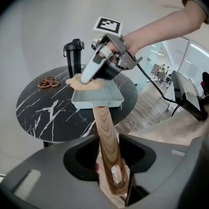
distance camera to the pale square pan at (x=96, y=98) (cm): 24.0
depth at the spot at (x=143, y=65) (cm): 126.3
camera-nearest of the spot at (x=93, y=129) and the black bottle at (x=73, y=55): spot at (x=93, y=129)
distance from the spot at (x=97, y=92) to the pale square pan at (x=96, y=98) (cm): 3.4
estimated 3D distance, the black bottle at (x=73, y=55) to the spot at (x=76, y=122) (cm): 30.8
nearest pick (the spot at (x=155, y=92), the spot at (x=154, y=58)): spot at (x=154, y=58)
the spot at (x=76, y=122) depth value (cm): 16.1
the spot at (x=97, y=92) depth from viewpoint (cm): 26.2
